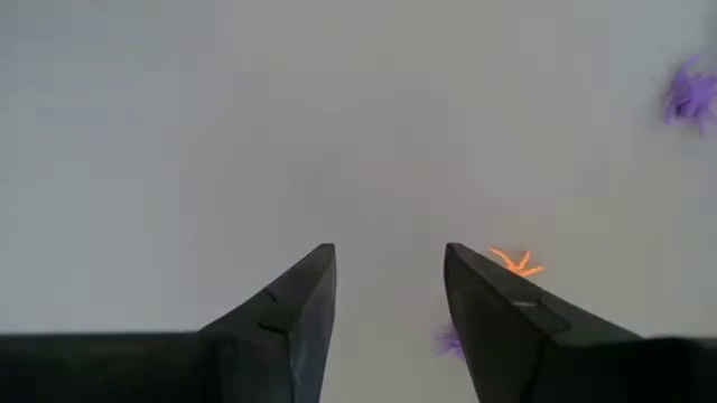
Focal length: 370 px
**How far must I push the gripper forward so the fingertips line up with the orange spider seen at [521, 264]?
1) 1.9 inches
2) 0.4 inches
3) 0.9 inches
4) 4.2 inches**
1

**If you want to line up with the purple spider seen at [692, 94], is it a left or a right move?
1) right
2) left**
1

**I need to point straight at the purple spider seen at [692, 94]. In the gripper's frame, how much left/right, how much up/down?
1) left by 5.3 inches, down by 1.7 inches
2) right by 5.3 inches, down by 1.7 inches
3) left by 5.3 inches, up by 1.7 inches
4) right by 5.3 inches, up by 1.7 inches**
4

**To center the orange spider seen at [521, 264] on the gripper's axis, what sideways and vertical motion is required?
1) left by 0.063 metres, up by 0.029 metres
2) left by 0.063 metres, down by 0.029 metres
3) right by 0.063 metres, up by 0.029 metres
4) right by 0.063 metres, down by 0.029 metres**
4

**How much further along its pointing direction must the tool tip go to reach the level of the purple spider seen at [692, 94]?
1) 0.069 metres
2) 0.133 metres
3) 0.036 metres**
1

